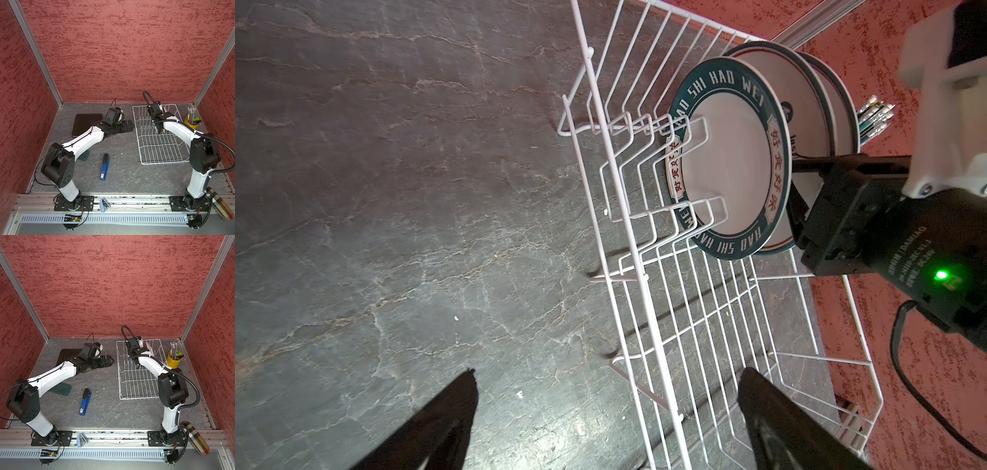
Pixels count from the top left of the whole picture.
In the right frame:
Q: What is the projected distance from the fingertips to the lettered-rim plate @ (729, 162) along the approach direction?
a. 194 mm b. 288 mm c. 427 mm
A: a
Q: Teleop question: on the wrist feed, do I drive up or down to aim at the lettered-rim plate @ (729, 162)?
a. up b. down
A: a
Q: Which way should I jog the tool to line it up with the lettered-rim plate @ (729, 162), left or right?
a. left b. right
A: b
